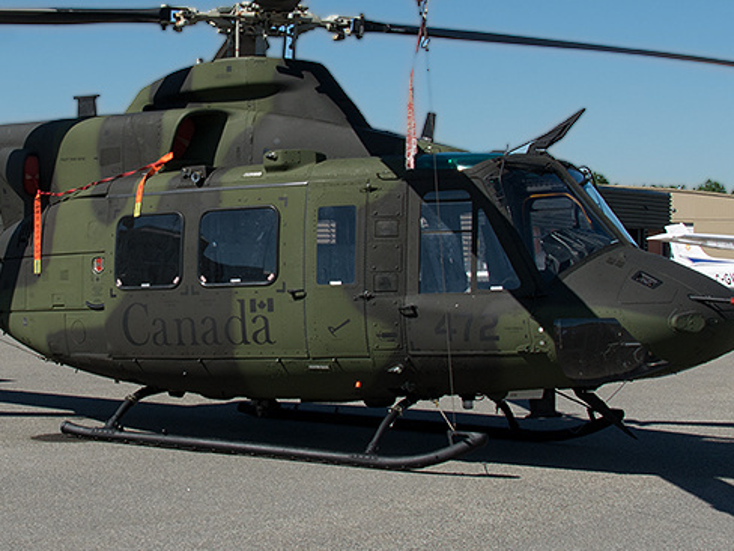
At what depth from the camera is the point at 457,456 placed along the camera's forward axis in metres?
8.39

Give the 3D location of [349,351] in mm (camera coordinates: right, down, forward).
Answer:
(-148, 602, 8928)

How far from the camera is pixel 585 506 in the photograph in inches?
297

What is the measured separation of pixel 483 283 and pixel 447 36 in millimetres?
1885

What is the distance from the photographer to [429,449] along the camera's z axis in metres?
9.86

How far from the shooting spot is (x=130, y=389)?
14.2m

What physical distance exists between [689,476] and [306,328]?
3.10 m

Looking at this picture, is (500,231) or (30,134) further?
(30,134)

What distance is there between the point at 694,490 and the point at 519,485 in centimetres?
119

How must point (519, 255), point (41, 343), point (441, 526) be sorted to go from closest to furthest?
point (441, 526) → point (519, 255) → point (41, 343)

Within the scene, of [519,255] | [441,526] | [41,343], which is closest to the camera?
[441,526]

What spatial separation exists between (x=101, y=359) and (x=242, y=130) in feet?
7.85

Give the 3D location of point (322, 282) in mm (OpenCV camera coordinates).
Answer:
(-364, 56, 8995)

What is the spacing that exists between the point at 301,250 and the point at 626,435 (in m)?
3.96

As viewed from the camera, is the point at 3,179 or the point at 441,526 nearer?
the point at 441,526

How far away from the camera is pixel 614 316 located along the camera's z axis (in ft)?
27.1

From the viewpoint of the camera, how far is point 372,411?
11.8m

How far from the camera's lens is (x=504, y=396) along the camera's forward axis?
917cm

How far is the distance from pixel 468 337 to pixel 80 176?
13.1 feet

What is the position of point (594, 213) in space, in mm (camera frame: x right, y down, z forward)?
(1704, -469, 8833)

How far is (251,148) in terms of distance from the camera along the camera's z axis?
31.7 feet

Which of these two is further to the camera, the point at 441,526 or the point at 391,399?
the point at 391,399

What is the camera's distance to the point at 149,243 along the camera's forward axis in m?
9.61
